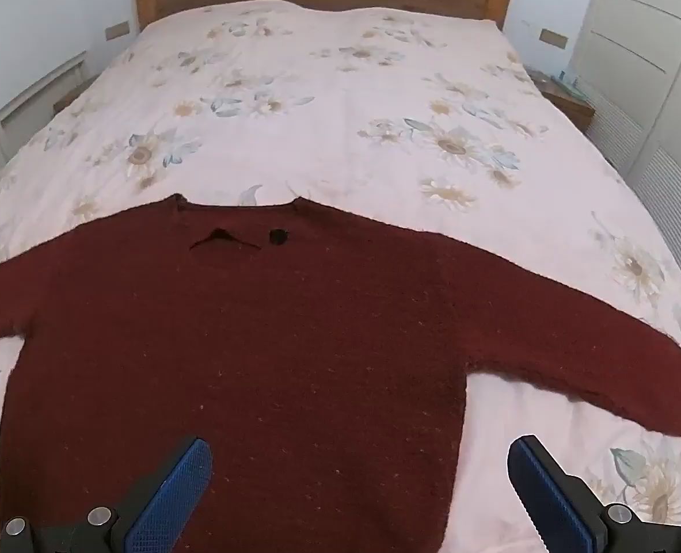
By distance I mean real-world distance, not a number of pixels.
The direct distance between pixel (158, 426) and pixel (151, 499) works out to 24.2 cm.
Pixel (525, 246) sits 42.7 cm from the camera.
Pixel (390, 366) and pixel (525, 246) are 26.7 cm apart.
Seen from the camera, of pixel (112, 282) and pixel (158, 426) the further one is pixel (112, 282).
